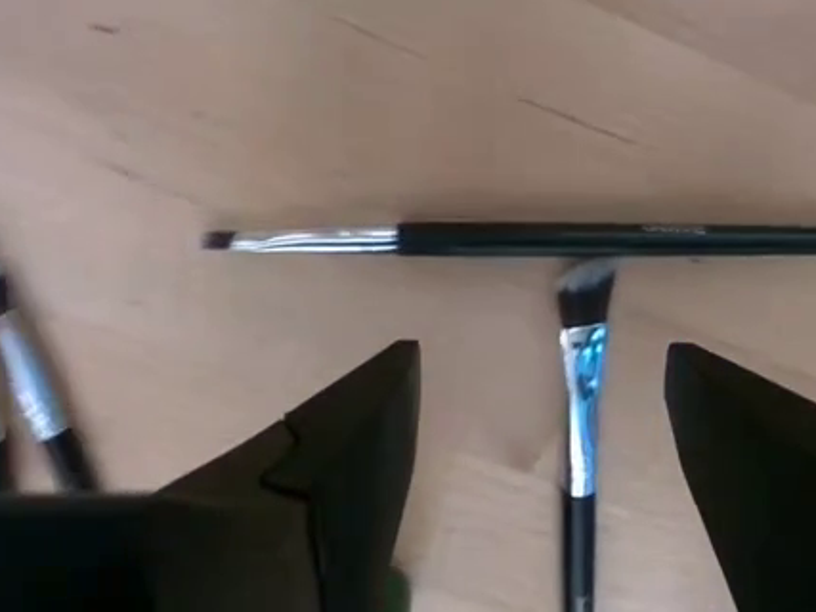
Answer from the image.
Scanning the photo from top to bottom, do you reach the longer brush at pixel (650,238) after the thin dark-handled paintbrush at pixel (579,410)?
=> no
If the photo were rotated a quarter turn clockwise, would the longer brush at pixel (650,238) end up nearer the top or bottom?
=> bottom
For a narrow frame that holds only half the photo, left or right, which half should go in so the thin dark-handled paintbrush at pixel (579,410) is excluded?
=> left
